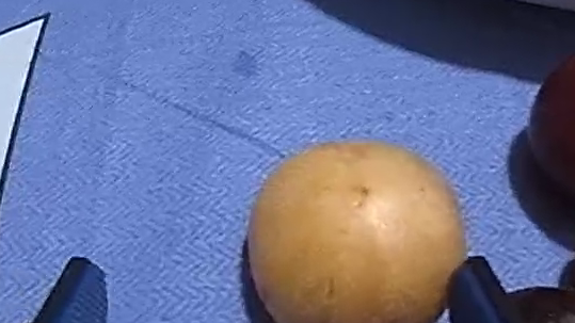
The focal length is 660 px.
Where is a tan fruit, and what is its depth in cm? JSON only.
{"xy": [355, 247], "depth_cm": 11.5}
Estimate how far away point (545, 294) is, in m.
0.116
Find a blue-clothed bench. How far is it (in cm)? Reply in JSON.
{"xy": [126, 66], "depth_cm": 18.5}
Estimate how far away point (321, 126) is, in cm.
16.9
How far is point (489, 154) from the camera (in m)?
0.161
